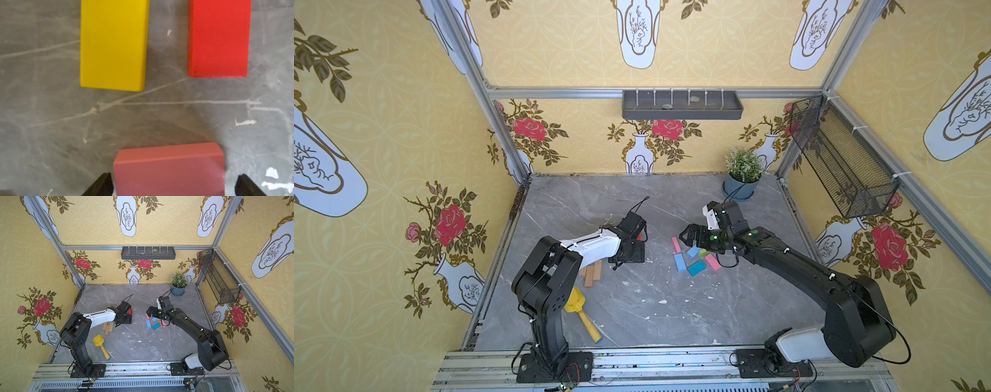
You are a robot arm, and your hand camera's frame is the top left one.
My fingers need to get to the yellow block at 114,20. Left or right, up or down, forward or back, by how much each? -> 27mm left, 81mm up and 19mm forward
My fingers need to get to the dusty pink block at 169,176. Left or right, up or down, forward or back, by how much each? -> 1mm left, 10mm up and 4mm back
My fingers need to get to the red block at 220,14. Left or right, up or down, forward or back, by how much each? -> 24mm right, 84mm up and 24mm forward
